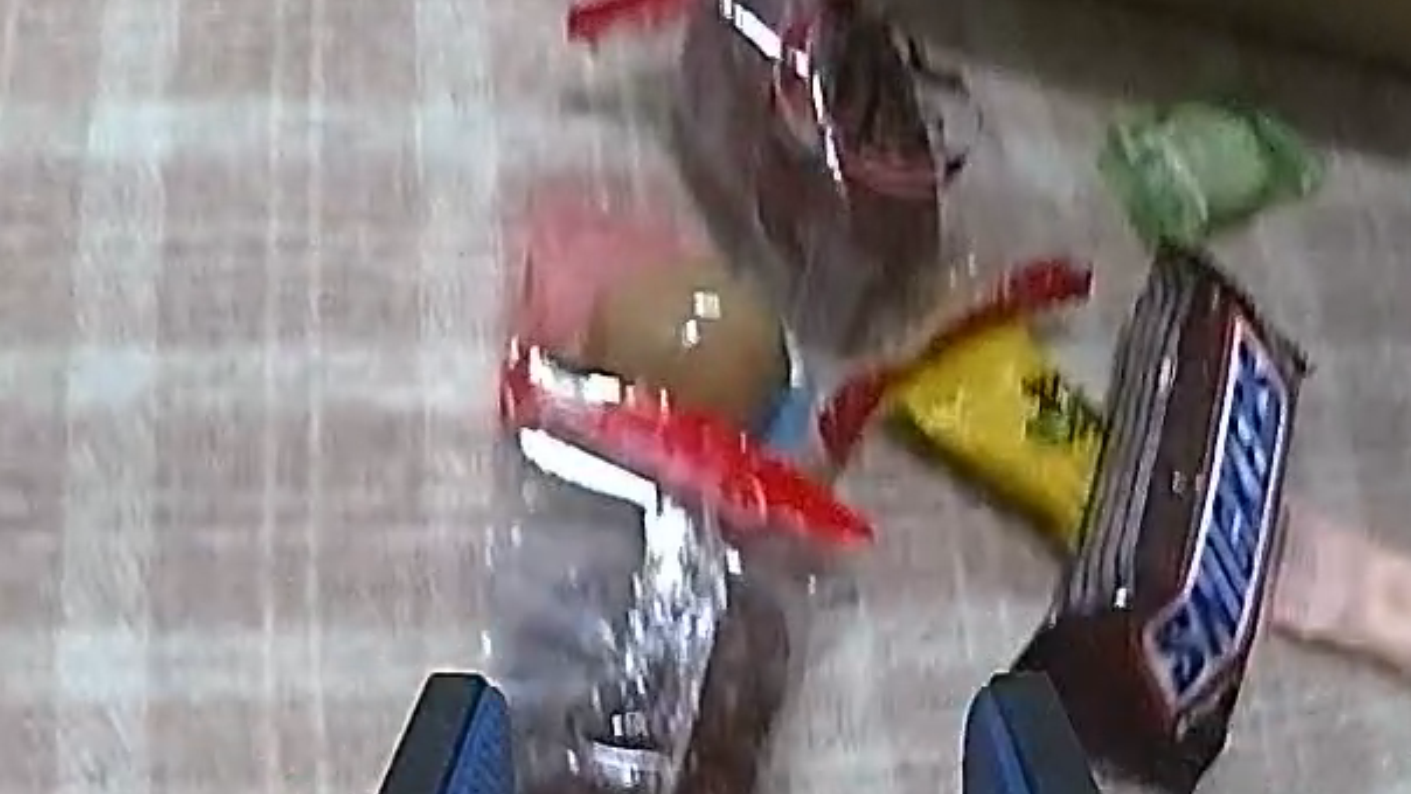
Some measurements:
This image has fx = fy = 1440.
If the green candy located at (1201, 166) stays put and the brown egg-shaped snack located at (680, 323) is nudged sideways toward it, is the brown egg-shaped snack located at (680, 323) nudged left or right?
right
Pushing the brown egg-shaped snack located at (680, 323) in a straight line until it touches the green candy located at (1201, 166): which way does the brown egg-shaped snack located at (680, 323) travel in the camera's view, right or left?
right
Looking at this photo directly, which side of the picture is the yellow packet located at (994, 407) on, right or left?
right
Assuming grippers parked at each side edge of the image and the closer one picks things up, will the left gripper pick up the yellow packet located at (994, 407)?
no
